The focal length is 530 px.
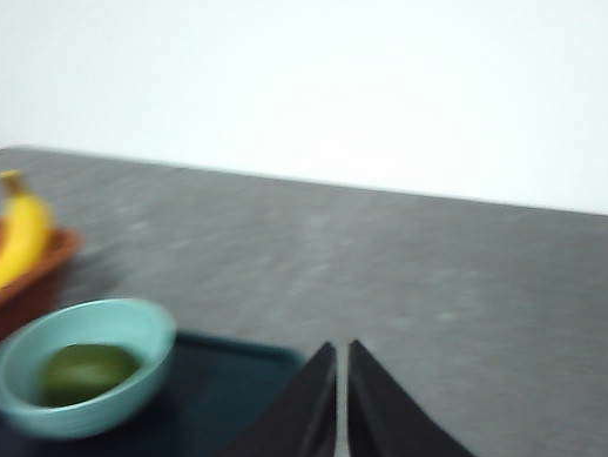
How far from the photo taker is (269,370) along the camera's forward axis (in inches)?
17.51

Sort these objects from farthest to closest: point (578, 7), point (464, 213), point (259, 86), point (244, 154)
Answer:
point (244, 154)
point (259, 86)
point (464, 213)
point (578, 7)

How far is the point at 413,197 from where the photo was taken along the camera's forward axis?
733 mm

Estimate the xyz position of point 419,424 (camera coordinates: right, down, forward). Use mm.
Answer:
(18, 31, 83)

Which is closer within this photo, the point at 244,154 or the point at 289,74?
the point at 289,74

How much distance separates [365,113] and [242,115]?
18.5 cm

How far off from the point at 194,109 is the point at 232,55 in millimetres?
108

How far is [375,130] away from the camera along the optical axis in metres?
0.721

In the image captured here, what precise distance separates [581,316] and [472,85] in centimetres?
31.2

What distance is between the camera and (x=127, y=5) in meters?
0.766

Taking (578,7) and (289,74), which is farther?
(289,74)

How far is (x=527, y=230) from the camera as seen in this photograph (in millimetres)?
638

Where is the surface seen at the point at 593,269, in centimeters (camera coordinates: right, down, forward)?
(31.5, 4.5, 56.0)

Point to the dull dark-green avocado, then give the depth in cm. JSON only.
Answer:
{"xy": [86, 370], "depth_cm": 38.5}

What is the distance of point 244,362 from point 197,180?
41.3cm

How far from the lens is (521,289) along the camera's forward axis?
53.5 cm

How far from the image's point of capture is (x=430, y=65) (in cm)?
65.8

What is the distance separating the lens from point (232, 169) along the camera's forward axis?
0.830 meters
